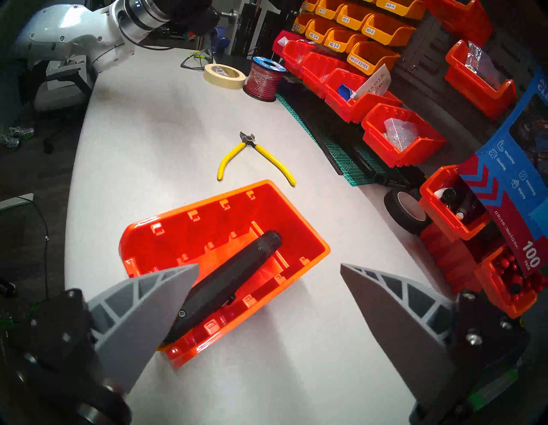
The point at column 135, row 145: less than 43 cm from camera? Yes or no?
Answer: Yes
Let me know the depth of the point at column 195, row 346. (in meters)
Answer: About 0.118 m.
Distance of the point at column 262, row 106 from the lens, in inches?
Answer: Maybe 20.7 in.
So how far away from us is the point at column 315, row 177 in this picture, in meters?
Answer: Approximately 0.402 m.
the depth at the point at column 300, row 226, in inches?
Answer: The depth is 8.5 in.
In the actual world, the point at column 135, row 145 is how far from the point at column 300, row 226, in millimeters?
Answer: 277 mm
